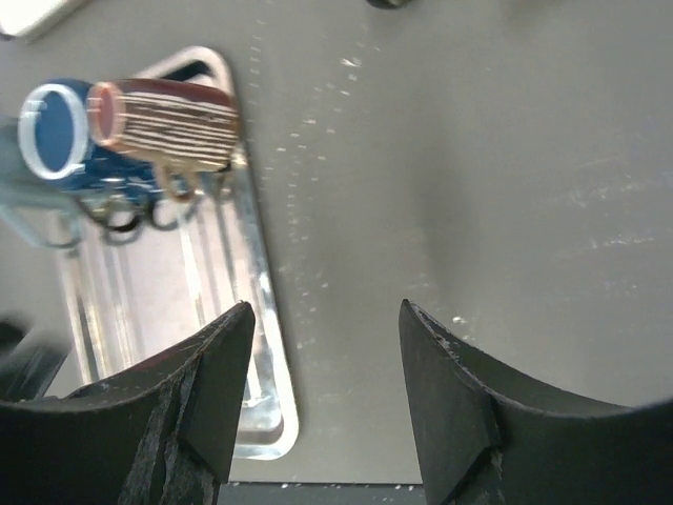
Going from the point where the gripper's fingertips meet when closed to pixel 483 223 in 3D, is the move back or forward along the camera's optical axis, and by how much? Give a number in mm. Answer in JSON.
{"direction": "forward", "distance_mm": 119}

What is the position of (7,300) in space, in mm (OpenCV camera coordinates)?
(-400, 54, 495)

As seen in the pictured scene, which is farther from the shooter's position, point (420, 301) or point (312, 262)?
point (312, 262)

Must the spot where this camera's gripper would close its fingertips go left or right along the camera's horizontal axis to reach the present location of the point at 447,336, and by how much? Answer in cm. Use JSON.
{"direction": "right", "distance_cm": 3.4}

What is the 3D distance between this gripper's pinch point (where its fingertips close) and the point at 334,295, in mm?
167

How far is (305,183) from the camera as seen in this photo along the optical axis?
0.318 m

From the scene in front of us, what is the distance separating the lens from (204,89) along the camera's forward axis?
1.002 ft

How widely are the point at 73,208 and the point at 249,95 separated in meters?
0.209

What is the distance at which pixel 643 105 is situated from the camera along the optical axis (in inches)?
8.98

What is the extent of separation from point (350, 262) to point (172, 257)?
0.579 ft

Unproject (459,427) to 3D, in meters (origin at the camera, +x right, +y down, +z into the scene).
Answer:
(0.025, 0.035, 0.082)

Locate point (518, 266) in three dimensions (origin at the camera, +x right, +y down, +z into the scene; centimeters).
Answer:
(11.6, 0.7, 26.2)

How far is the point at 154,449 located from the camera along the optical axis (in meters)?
0.065

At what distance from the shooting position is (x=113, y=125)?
0.267 m

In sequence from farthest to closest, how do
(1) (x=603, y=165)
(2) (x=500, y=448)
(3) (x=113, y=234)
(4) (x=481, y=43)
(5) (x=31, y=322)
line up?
(5) (x=31, y=322) > (3) (x=113, y=234) > (4) (x=481, y=43) > (1) (x=603, y=165) > (2) (x=500, y=448)

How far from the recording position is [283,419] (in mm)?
339

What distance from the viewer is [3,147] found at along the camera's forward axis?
320mm

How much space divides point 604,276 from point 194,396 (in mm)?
247

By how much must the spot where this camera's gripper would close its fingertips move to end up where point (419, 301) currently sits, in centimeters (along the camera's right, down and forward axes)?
(6.2, 1.2, 14.1)

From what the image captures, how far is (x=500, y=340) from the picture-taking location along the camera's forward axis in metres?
0.270

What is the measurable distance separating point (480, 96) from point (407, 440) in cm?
24.5

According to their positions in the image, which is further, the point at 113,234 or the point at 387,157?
the point at 113,234

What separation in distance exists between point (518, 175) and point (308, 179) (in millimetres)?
149

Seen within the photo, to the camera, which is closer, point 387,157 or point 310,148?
point 387,157

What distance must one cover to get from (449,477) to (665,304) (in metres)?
0.217

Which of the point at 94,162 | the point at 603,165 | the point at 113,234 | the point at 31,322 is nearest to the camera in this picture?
the point at 603,165

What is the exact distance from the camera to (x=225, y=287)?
357 millimetres
